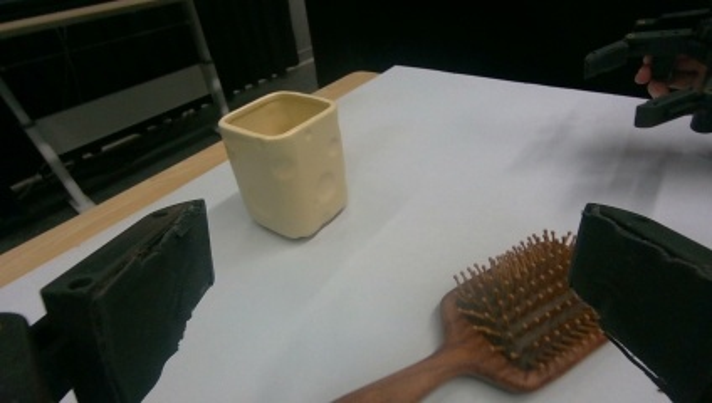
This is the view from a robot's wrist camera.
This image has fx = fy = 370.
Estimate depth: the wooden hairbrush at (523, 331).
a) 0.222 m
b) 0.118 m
a)
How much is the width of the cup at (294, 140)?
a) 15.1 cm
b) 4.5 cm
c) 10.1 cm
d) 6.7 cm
c)
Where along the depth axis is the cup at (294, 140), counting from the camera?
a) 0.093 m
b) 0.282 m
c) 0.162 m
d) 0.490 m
b)
